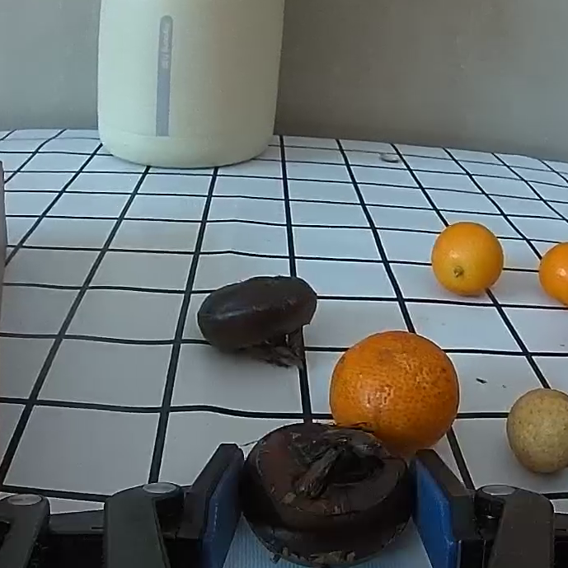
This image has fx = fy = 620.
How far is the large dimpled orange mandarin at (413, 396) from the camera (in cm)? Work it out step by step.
Real size ≈ 3.9 cm
Opposite edges: (339, 360), (455, 417)
Apparent size = √((455 − 339)² + (417 − 360)²) = 129 px
Distance = focal length × real size ÷ apparent size = 620 × 3.9 ÷ 129 = 18.7 cm
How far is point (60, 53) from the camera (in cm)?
47.0
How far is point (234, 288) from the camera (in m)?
0.219
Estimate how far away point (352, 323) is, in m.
0.256
